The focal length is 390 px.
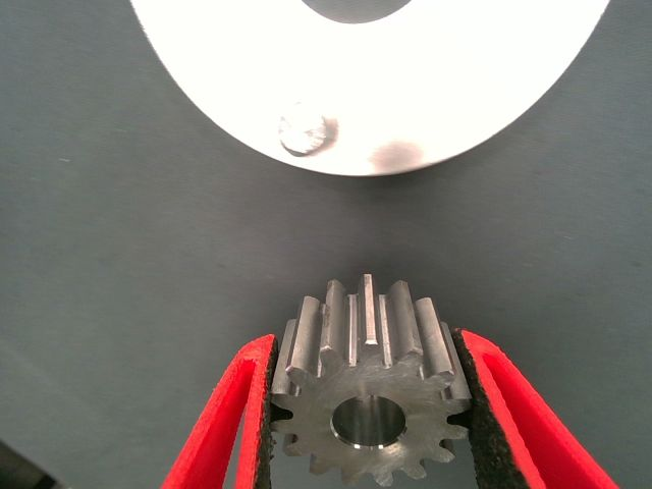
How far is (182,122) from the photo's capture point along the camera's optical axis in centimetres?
12.9

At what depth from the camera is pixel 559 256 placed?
134mm

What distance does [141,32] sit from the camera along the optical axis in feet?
0.39

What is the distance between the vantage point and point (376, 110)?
0.12 metres

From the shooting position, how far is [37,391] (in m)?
0.18

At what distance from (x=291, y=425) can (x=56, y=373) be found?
15.0 centimetres

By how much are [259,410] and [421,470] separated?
0.139ft

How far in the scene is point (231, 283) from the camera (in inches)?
5.92

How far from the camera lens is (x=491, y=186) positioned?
12.7 cm

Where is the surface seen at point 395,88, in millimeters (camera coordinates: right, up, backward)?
(20, 48, -114)

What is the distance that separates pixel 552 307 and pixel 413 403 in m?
0.09

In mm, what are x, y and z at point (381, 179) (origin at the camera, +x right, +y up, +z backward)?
(17, 24, -129)

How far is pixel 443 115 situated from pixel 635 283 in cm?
9.1

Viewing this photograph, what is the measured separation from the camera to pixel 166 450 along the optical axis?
18.8 cm

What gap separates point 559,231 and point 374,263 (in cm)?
6.3

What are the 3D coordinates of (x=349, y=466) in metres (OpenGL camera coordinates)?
(0.005, -0.048, -0.088)

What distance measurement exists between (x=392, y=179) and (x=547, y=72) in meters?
0.05

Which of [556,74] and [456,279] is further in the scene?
[456,279]

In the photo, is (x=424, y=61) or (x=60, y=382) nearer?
(x=424, y=61)

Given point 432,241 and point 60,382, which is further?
point 60,382

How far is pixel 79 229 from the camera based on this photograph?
0.15m

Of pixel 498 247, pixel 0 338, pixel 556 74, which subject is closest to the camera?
pixel 556 74

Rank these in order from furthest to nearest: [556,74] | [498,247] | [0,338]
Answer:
[0,338] → [498,247] → [556,74]
